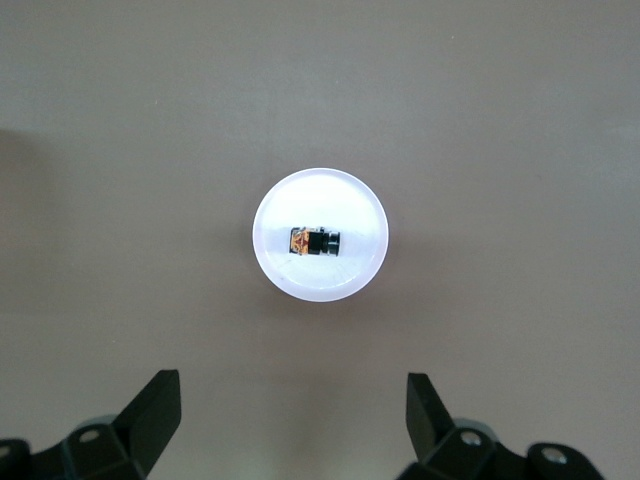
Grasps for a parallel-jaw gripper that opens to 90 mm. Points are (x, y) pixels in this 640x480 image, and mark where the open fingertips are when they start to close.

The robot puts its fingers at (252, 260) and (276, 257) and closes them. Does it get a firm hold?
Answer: Yes

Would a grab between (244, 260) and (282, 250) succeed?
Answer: Yes

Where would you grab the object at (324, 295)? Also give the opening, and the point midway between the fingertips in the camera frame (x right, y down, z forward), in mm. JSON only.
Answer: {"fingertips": [[247, 239], [271, 238]], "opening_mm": 34, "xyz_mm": [-88, -4, 542]}

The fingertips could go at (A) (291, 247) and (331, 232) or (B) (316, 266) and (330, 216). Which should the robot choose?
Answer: B

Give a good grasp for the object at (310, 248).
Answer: [[315, 221], [315, 258]]

